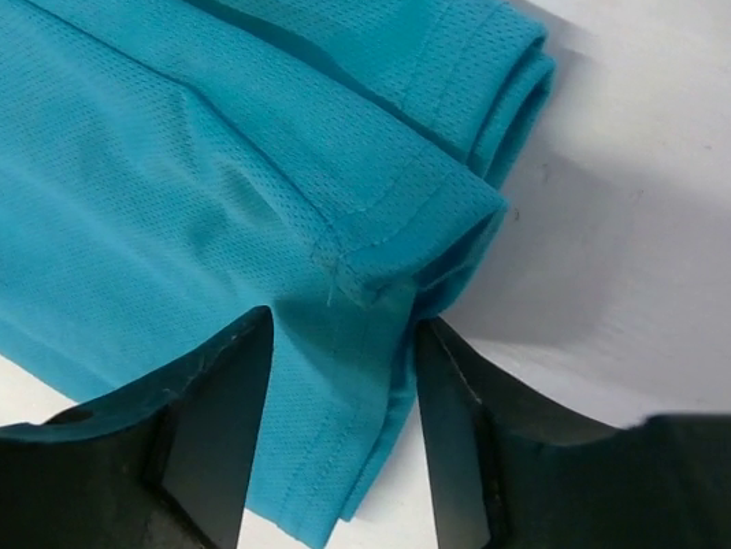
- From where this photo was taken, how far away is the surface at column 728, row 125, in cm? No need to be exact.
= 10
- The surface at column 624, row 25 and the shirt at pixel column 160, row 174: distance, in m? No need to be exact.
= 0.11
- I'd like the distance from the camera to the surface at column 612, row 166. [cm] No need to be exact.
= 11
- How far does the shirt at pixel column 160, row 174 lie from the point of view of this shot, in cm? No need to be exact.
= 14
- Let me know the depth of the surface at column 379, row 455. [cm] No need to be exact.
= 17
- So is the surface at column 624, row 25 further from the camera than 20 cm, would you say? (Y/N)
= N
